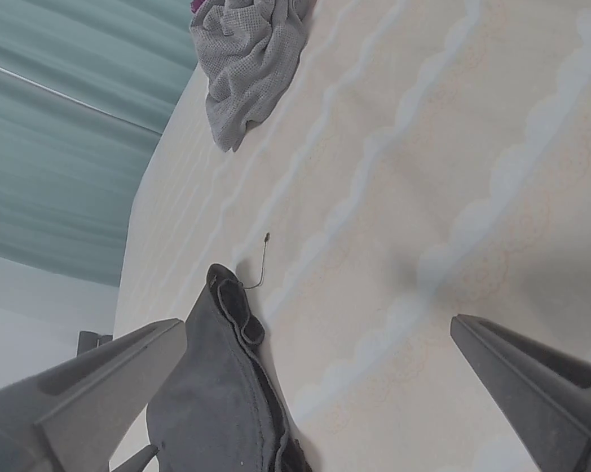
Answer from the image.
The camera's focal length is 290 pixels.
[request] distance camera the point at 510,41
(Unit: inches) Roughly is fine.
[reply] Approx. 4 inches.
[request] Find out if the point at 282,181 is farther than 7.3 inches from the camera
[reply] Yes.
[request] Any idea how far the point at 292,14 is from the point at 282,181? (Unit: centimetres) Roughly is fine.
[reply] Approx. 21 centimetres.
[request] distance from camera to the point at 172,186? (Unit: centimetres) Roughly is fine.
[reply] Approx. 67 centimetres.
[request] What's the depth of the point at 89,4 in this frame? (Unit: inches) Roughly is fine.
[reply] Approx. 37 inches.
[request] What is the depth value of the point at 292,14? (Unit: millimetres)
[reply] Approx. 277 millimetres.
